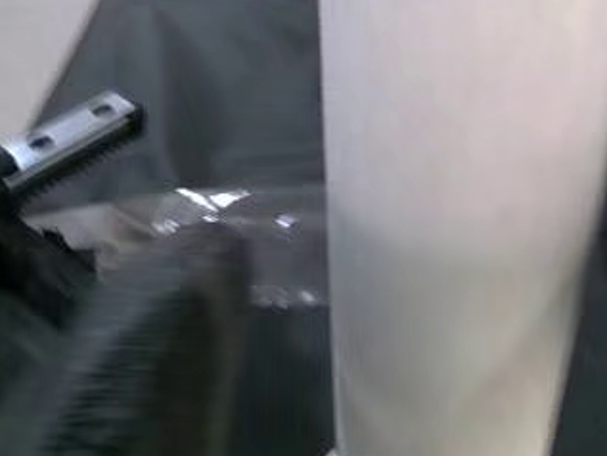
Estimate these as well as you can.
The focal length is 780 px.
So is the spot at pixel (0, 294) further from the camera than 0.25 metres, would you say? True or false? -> false
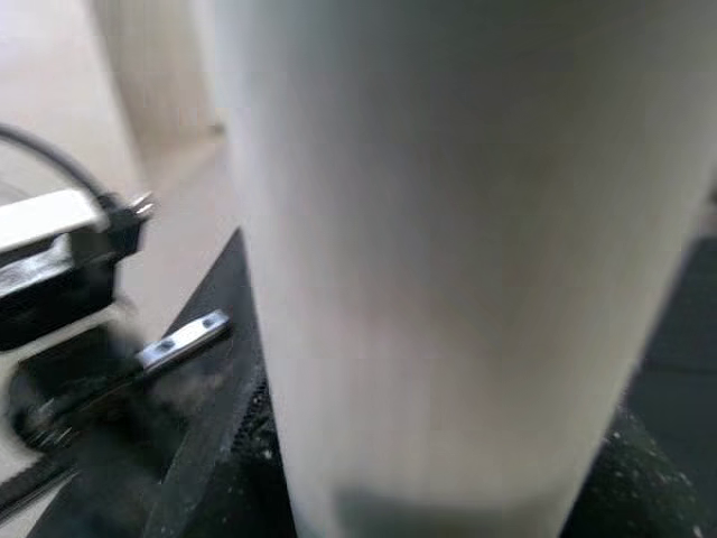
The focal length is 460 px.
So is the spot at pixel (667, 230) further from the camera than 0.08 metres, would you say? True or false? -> false
